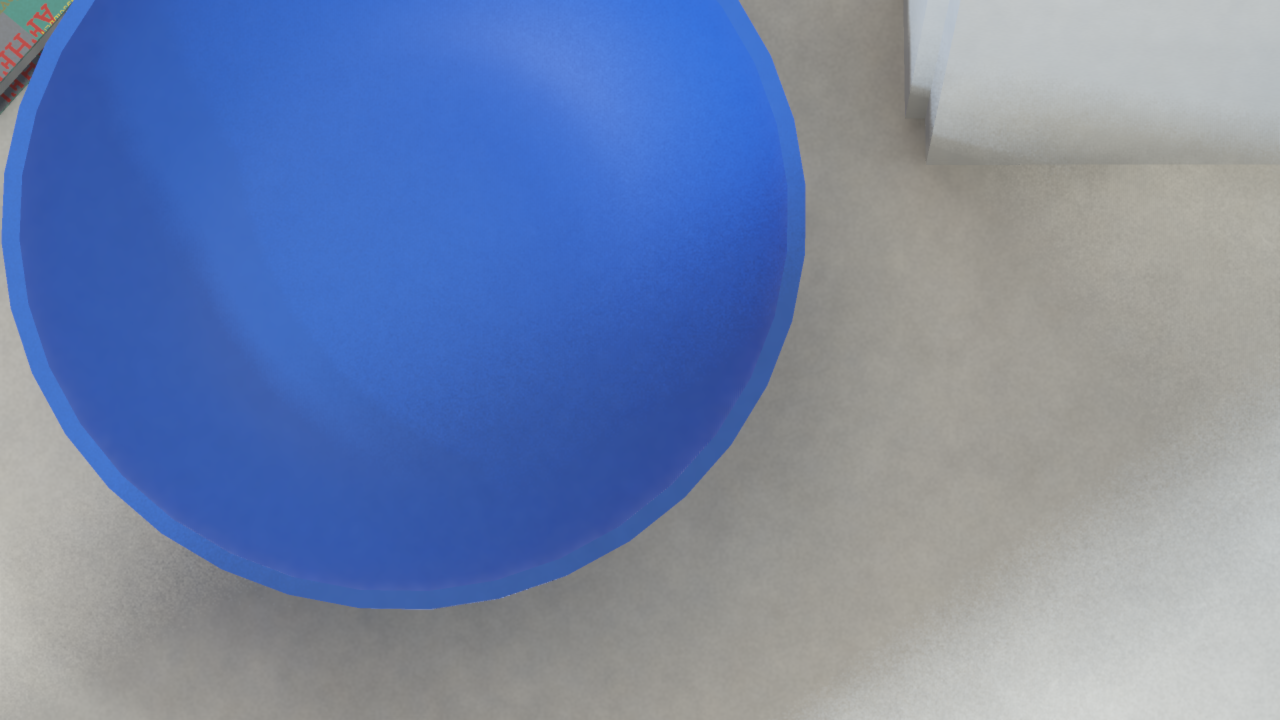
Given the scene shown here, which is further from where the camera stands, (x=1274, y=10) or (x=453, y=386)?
(x=453, y=386)

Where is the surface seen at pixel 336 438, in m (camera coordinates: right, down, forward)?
(-0.052, 0.013, 0.950)

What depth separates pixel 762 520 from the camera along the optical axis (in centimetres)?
95.2

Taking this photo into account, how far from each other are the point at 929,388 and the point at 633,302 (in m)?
0.05

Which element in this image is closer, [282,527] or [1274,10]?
[1274,10]

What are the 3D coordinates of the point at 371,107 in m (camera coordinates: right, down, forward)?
(-0.046, -0.044, 0.963)

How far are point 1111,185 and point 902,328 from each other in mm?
44

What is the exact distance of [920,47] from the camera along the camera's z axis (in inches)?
36.41

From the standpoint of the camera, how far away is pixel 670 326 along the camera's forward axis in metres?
0.95

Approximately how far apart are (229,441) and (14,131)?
2.56 inches

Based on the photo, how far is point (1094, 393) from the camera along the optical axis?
95.7cm

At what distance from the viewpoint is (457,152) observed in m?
0.96

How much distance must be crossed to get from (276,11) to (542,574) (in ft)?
0.38

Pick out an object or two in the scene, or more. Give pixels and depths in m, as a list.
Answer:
- bowl (403, 275): 0.957 m

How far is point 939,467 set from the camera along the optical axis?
954 millimetres

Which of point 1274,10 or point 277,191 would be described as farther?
point 277,191

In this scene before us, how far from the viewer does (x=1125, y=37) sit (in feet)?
2.92

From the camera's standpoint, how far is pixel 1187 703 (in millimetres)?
945
